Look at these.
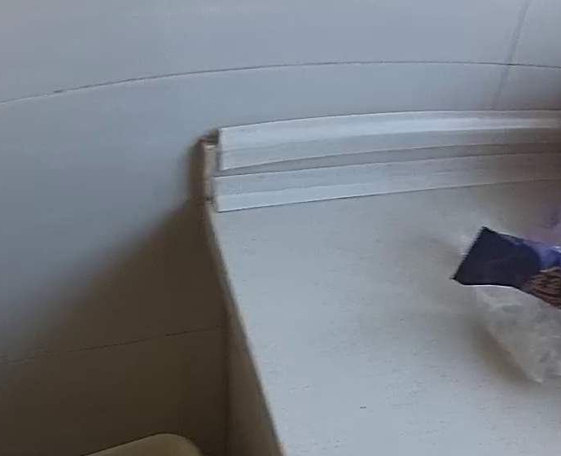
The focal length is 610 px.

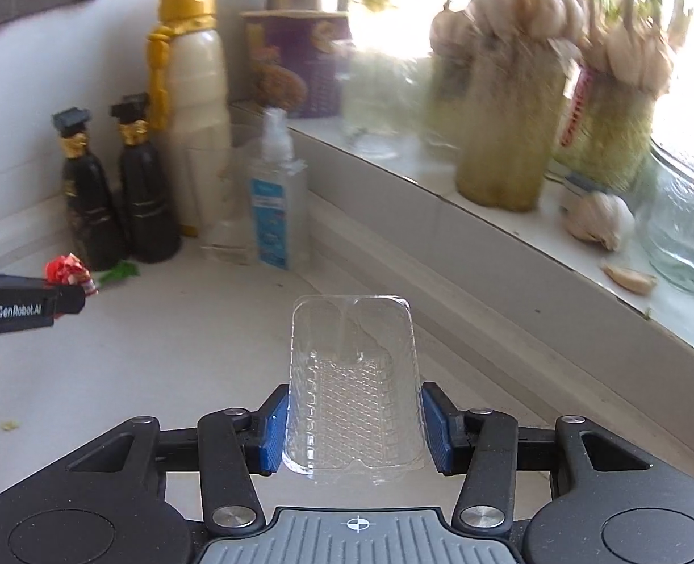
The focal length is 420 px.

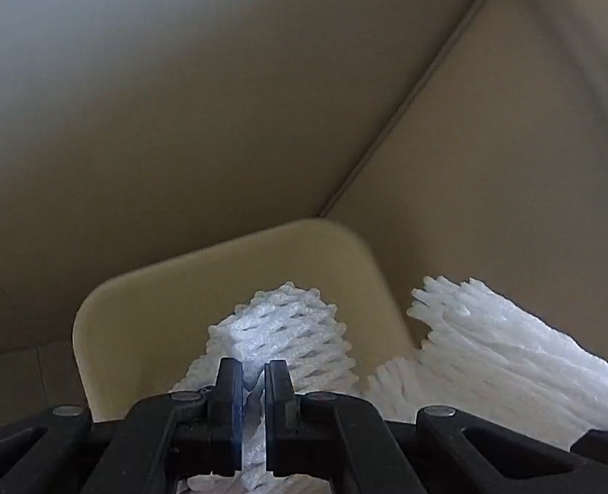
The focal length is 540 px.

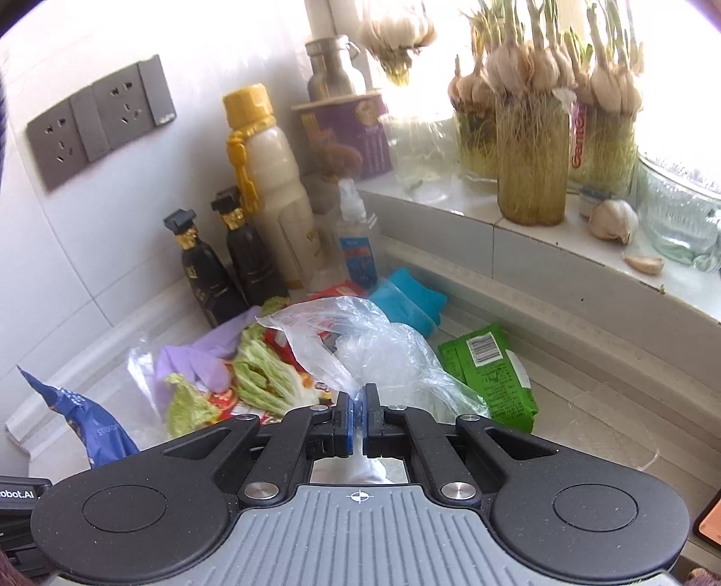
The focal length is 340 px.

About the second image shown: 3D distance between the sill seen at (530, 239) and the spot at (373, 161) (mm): 127
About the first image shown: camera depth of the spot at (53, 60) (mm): 380
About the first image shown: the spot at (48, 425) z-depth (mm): 660
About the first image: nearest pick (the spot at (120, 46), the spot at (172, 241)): spot at (120, 46)
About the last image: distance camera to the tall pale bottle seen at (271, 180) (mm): 334
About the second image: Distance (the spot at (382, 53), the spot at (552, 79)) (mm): 168
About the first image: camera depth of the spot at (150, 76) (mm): 412
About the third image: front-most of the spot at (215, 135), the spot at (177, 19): spot at (177, 19)
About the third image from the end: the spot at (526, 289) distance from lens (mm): 229
